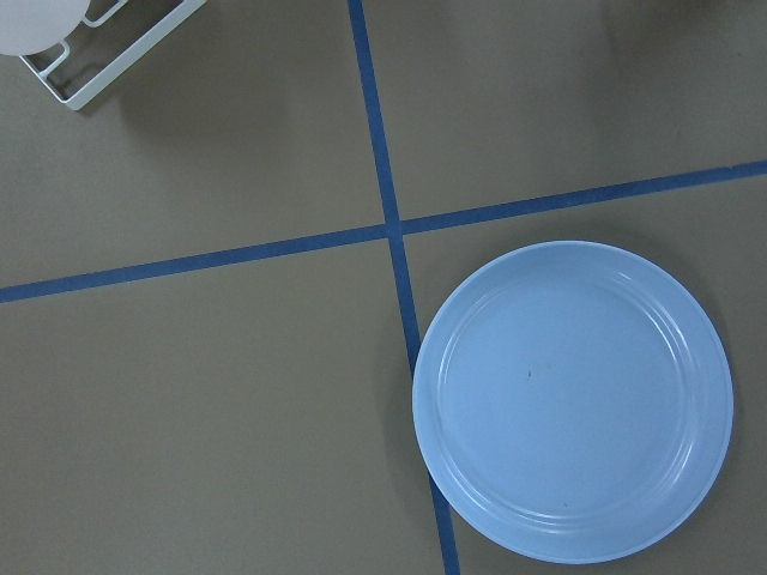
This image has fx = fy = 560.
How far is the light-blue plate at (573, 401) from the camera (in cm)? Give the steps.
Actual span ~ 21.2 cm
Edges: (412, 403), (734, 403)
Apparent span = 734 - 412 = 322 px
Depth = focal length * actual span / apparent span = 560 * 21.2 / 322 = 36.9 cm
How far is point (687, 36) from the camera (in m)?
0.390
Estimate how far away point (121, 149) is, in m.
0.392
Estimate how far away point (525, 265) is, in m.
0.370
